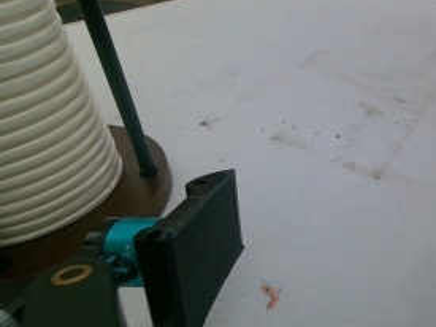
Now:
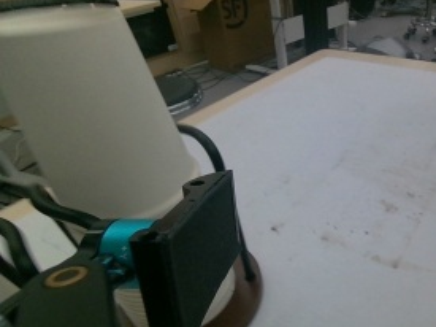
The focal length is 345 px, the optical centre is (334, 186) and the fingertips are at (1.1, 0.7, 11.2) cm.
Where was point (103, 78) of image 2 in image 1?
out of view
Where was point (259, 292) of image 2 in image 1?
[160, 194]
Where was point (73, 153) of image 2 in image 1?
out of view
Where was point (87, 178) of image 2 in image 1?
out of view
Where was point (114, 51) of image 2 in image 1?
out of view
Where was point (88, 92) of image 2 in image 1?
out of view
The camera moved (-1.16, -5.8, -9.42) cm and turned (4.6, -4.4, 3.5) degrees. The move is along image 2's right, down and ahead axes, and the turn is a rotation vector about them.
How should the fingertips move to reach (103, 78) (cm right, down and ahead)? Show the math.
In image 1: out of view, so can't triangulate
Depth: about 14.6 cm
Right of the camera = (x - centre x) * depth / focal length = (103 - 334) * 14.6 / 345 = -9.8 cm
Down from the camera = (y - centre y) * depth / focal length = (78 - 186) * 14.6 / 345 = -4.6 cm
From the fingertips = (right, down, depth) - fingertips = (-9.8, -4.6, 14.6) - (1.1, 0.7, 11.2) = (-10.9, -5.3, 3.4) cm
Between the fingers? no
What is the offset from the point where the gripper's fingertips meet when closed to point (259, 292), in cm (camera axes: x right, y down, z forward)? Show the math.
In image 1: (160, 194)
Lens distortion: small
Corrected for the turn = (160, 194) rotated by (-4.6, 4.4, -3.5) degrees = (193, 231)
Parallax in x = 193 - 259 = -66 px
Pixels from centre = 193 - 334 = -141 px
Depth = (focal length * move right - pixels from centre * move ahead) / parallax = (345 * (-1.16) - (-141) * (-9.42)) / (-66) = (-400.2 - 1328.22) / (-66) = -1728.42 / (-66) = 26.2 cm
Right of the camera: about -5.8 cm
Down from the camera: about 8.2 cm
From the fingertips = (right, down, depth) - fingertips = (-5.8, 8.2, 26.2) - (1.1, 0.7, 11.2) = (-6.9, 7.5, 15.0) cm
Between the fingers? no
